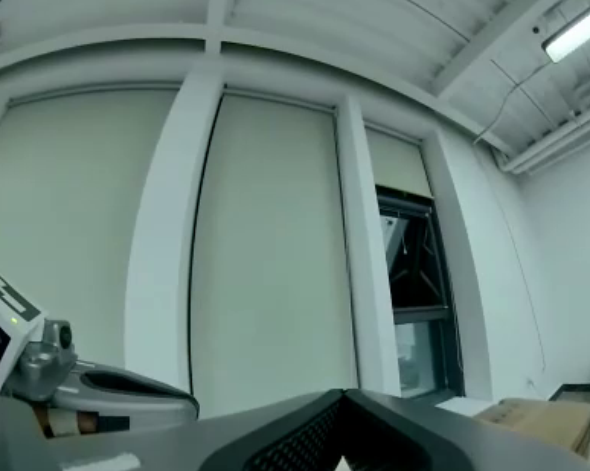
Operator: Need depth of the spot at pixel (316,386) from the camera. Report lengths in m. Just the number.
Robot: 0.876
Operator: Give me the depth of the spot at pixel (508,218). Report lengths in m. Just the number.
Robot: 1.444
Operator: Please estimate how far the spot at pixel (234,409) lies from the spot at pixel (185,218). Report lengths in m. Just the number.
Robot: 0.784
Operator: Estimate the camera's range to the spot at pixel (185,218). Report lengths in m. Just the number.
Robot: 0.906
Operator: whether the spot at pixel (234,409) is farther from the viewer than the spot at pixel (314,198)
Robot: Nope.
